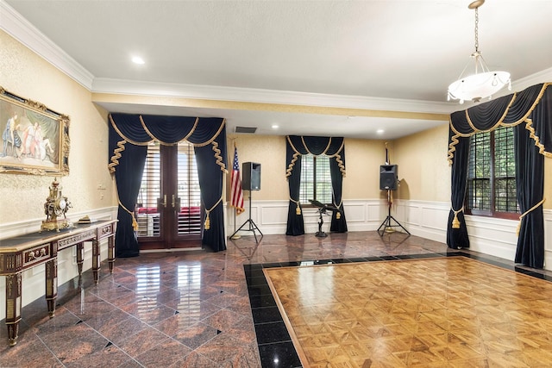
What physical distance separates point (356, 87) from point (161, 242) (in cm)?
458

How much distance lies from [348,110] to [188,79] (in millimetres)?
2865

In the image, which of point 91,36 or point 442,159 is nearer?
point 91,36

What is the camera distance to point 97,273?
3.28 meters

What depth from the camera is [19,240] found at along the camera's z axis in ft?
7.36

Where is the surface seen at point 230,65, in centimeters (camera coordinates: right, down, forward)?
(-62, -163, 350)

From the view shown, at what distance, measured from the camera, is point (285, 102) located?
456cm

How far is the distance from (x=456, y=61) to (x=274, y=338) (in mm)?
3981

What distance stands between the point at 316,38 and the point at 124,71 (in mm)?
2758

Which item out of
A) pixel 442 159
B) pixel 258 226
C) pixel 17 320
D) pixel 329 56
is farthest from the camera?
pixel 258 226

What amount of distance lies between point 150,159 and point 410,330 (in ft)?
15.6

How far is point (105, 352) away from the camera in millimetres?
1926

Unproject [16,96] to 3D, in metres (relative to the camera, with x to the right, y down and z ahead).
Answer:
(-2.56, -0.86, 2.52)

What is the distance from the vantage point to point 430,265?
13.0 ft

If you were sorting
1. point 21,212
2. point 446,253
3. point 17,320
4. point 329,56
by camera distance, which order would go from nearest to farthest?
point 17,320 → point 21,212 → point 329,56 → point 446,253

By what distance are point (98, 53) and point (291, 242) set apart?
15.0 feet

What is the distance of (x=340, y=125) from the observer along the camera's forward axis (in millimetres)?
5543

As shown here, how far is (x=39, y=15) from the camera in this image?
2.49 metres

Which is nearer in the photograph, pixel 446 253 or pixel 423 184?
pixel 446 253

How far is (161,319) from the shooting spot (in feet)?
7.88

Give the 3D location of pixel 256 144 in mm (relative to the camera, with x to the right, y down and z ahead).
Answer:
(-495, -1012, 6500)

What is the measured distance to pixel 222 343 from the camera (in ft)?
6.66
